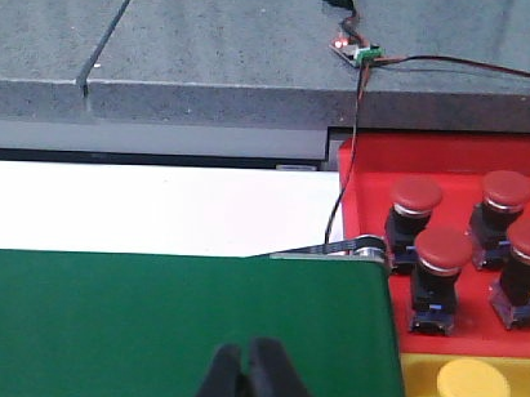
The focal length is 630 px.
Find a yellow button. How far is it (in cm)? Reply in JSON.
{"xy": [472, 388], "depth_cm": 33.6}
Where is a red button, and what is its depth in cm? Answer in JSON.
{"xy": [444, 246], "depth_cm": 41.7}
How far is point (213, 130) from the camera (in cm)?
60.2
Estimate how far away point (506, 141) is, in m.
0.573
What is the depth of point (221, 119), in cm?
57.6
